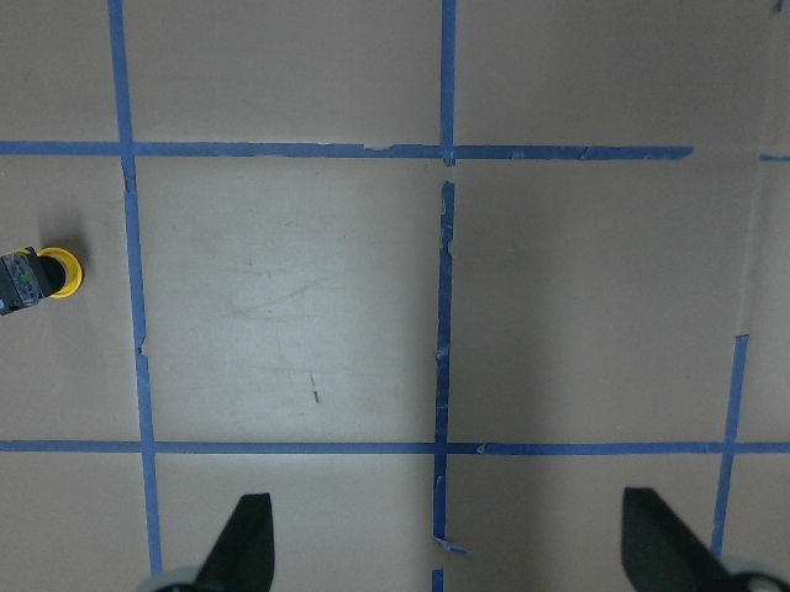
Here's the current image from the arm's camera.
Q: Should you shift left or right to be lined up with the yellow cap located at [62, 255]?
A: left
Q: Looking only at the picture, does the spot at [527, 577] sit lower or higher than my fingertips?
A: lower
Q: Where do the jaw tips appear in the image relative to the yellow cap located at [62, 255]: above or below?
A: below
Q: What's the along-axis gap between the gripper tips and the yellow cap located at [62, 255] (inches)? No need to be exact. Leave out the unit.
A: 11
